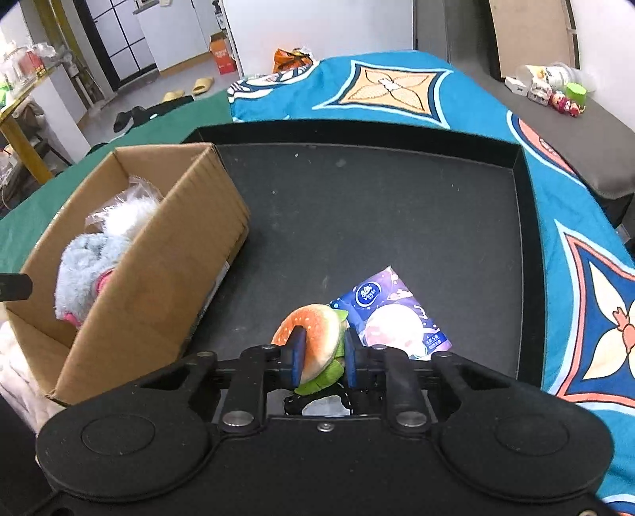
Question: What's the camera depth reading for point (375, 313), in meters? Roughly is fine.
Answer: About 0.19 m

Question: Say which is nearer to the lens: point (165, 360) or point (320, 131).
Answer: Point (165, 360)

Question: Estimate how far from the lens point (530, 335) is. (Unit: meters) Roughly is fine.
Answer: About 0.17 m

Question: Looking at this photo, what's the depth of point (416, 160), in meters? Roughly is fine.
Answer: About 0.29 m

